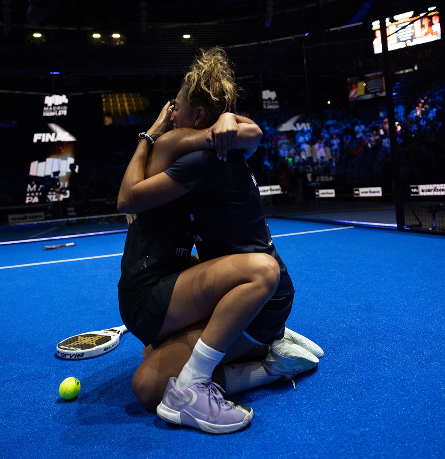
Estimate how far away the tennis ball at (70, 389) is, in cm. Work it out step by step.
Opposite edges: (69, 377), (69, 399)
Actual size ~ 9.3 cm
Size in the image = 399 - 377 = 22 px
Focal length ~ 430 px
Depth = focal length * actual size / size in the image = 430 * 9.3 / 22 = 181.8 cm
